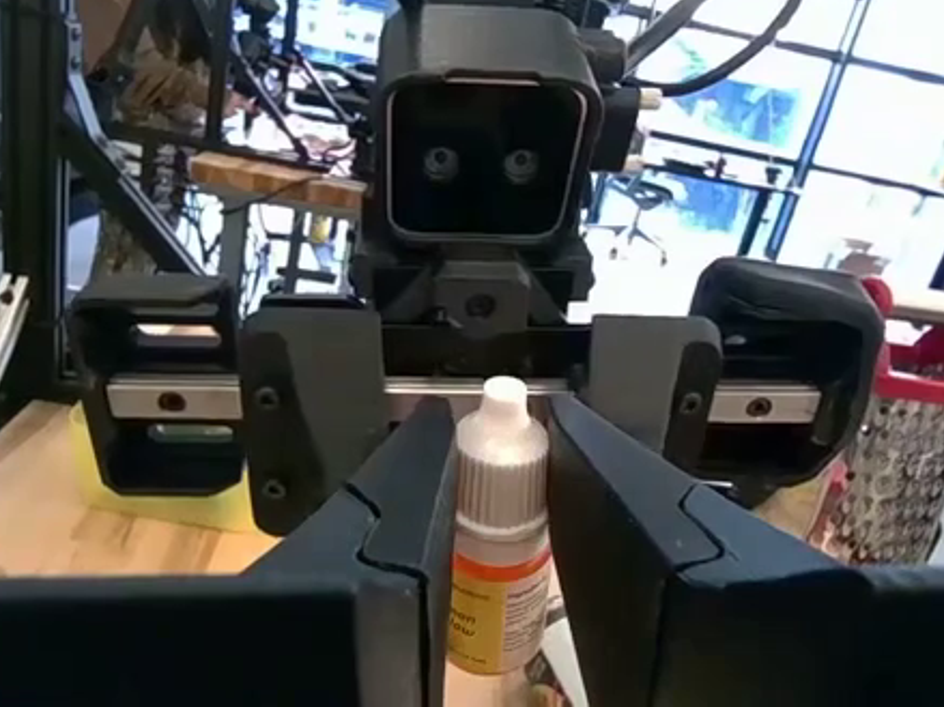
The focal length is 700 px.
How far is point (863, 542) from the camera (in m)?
0.512
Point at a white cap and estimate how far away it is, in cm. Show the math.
Pixel: (499, 437)
Opposite edges: (502, 377), (502, 538)
Apparent size = 538 - 377 = 161 px
Actual size ≈ 2.3 cm
Distance from the camera = focal length · actual size / apparent size = 700 · 2.3 / 161 = 10.0 cm
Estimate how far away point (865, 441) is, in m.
0.485
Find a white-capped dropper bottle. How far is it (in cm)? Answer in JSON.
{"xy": [499, 598], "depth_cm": 10.5}
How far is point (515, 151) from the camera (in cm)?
15.6
